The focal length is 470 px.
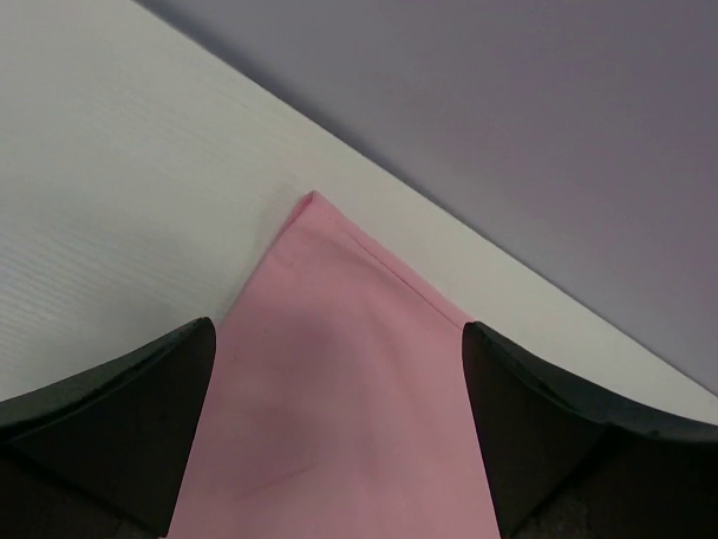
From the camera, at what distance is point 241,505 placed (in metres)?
0.198

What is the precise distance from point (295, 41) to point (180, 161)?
71 millimetres

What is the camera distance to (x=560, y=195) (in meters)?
0.224

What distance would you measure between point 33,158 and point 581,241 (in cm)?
25.6

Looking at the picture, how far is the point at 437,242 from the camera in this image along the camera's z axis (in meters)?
0.260

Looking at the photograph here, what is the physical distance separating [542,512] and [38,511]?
0.084 m

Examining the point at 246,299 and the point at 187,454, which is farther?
the point at 246,299

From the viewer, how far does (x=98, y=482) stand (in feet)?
0.267

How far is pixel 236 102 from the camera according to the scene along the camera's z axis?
21.5 centimetres

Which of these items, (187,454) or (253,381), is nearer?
(187,454)

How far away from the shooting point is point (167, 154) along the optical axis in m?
0.199

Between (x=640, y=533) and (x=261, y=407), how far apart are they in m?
0.169

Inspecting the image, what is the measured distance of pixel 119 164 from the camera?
19.0 cm

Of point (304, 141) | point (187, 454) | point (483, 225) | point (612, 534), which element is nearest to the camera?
point (612, 534)

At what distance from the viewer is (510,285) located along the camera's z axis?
11.13 inches

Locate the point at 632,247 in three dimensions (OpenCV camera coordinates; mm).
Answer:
(142, -11, 241)

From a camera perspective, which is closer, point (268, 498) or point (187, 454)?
point (187, 454)

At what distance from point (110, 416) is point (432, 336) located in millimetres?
188

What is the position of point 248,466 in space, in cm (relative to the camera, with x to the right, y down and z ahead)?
(-4.8, 8.6, 20.1)

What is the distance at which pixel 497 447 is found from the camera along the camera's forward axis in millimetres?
111

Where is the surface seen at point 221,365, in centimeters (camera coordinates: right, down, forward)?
(-6.0, 4.2, 20.0)

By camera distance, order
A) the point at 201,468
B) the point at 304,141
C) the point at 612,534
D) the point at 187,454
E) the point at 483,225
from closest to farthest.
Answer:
the point at 612,534 < the point at 187,454 < the point at 201,468 < the point at 304,141 < the point at 483,225

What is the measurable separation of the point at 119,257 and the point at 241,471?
0.342ft
